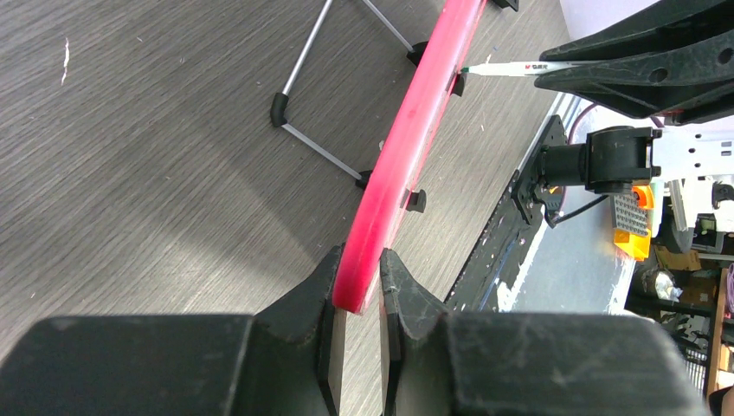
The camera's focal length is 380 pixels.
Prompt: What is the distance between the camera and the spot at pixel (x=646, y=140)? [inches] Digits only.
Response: 18.0

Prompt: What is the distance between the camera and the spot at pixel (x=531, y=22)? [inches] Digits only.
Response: 22.6

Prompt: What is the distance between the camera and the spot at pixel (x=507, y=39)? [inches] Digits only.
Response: 20.6

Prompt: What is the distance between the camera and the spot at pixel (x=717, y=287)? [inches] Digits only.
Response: 96.1

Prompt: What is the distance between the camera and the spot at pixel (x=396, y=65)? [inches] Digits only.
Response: 14.8

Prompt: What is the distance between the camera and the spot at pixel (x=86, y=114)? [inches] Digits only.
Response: 8.3

